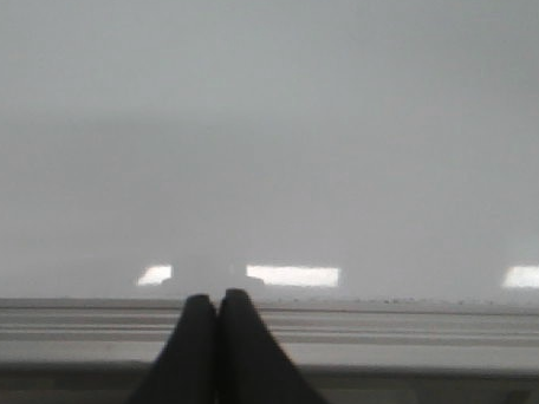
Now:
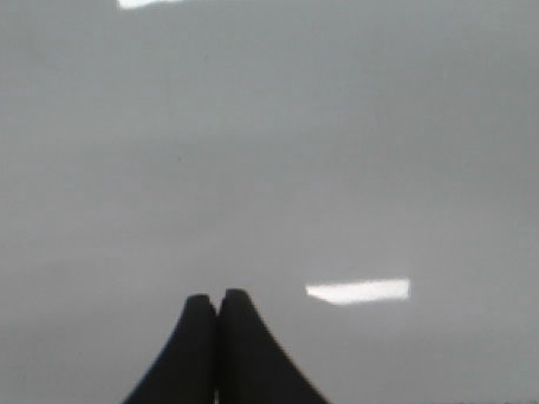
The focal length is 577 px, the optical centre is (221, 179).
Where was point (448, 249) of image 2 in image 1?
[420, 134]
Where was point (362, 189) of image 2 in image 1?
[333, 56]
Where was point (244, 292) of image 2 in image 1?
on the gripper
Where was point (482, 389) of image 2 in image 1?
[441, 287]
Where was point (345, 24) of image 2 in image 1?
out of view
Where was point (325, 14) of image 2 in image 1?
out of view
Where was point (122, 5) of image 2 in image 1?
out of view
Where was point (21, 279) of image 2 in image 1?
out of view
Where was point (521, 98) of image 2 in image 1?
out of view
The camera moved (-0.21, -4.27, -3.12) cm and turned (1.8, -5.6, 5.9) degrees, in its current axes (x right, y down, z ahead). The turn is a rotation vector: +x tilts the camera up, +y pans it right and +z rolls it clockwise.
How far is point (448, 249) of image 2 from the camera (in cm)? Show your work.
Same point in image 1: (420, 134)
Lens distortion: small
With the camera's turn undone = (420, 134) rotated by (-1.8, 5.6, -5.9) degrees = (480, 127)
Parallax in y = 127 - 249 = -122 px
Pixels from centre = 127 - 179 = -52 px
Depth = (focal length × move down - pixels from centre × move ahead) / parallax = (577 × (-4.27) - (-52) × (-3.12)) / (-122) = (-2463.79 - 162.24) / (-122) = -2626.03 / (-122) = 21.5 cm
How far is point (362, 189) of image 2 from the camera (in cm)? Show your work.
Same point in image 1: (333, 56)
Lens distortion: small
With the camera's turn undone = (333, 56) rotated by (-1.8, 5.6, -5.9) degrees = (379, 58)
Parallax in y = 58 - 189 = -131 px
Pixels from centre = 58 - 179 = -121 px
Depth = (focal length × move down - pixels from centre × move ahead) / parallax = (577 × (-4.27) - (-121) × (-3.12)) / (-131) = (-2463.79 - 377.52) / (-131) = -2841.31 / (-131) = 21.7 cm
